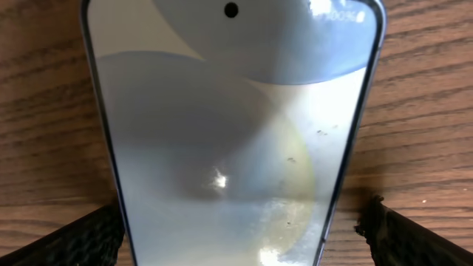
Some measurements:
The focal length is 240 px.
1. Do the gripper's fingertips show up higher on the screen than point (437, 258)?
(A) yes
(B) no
A
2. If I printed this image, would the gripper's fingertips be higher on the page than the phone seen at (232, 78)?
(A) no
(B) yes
A
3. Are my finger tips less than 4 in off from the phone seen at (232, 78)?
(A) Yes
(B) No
A
